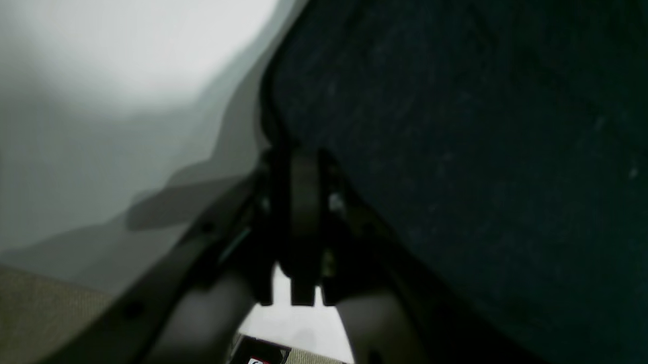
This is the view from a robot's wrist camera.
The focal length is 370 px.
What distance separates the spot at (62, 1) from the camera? 9.7 centimeters
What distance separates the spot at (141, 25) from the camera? 10.5 centimeters
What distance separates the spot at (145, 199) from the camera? 11.2 centimeters
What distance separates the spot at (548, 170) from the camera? 16.0 centimeters
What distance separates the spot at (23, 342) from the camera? 72.1 centimeters
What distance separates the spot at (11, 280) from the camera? 70.1 centimeters
